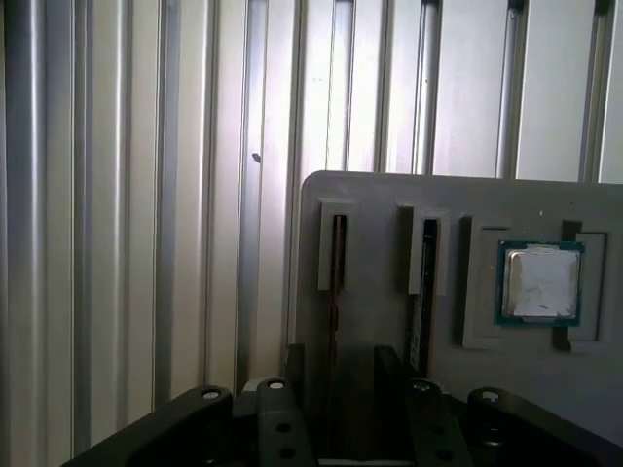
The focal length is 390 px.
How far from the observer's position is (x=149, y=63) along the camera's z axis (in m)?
0.177

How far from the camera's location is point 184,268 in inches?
7.17

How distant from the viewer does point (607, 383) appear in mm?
178

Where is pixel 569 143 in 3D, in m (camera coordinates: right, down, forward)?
(0.120, -0.044, 0.177)

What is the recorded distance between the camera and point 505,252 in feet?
0.535

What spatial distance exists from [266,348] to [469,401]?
4.01 inches

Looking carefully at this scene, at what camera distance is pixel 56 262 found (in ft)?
0.598

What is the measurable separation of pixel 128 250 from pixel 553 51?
0.219 metres

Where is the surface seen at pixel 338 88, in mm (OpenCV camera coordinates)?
(12, -69, 178)

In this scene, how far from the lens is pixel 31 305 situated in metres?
0.184

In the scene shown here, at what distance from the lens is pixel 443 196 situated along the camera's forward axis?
6.78 inches

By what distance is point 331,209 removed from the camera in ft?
0.533

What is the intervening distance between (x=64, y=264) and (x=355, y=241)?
0.454ft

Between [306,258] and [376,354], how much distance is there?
5.3 cm

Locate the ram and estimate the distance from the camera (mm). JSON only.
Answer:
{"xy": [336, 277], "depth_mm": 167}

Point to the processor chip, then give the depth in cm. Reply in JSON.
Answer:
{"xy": [541, 281], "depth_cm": 16.3}
